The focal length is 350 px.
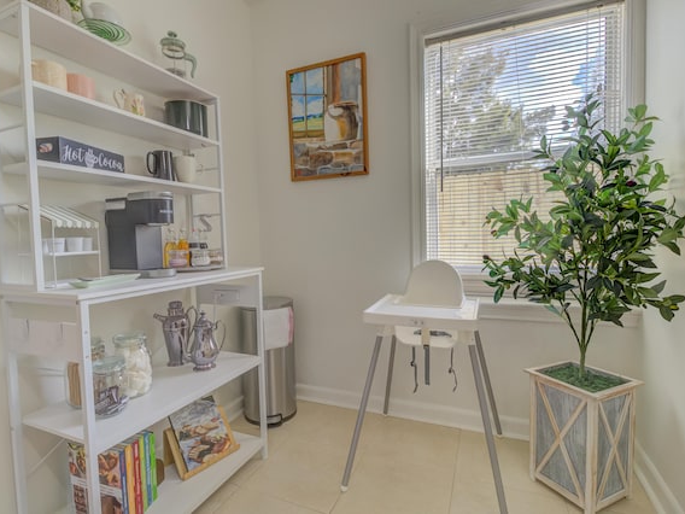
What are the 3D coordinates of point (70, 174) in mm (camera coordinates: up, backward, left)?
(278, -1159, 916)

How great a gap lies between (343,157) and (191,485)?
178cm

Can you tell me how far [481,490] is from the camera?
1.46 m

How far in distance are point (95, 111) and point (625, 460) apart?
7.73 ft

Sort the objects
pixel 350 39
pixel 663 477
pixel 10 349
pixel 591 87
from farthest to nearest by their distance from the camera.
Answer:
pixel 350 39 > pixel 591 87 > pixel 663 477 > pixel 10 349

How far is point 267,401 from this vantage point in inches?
77.1

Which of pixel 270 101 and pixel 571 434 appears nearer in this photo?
pixel 571 434

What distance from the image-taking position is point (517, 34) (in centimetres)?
179

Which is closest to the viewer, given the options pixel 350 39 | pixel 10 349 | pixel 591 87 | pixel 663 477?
pixel 10 349

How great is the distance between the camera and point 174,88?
62.9 inches

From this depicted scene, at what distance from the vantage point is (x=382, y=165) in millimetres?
2030

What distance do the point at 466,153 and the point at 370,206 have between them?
0.59m

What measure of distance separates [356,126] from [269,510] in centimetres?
194

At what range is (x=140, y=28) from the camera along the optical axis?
5.14 feet

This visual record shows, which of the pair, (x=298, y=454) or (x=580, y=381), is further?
(x=298, y=454)

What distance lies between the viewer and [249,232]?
2.27 metres

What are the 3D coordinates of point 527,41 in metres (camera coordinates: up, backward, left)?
(1.08, -1.77, -0.93)

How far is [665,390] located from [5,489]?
7.72ft

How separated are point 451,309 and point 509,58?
1.33 metres

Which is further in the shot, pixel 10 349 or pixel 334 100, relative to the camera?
pixel 334 100

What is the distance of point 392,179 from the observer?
2.01 meters

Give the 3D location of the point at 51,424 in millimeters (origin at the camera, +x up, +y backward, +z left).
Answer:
(-519, -1068, 905)

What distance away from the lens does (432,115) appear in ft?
6.47
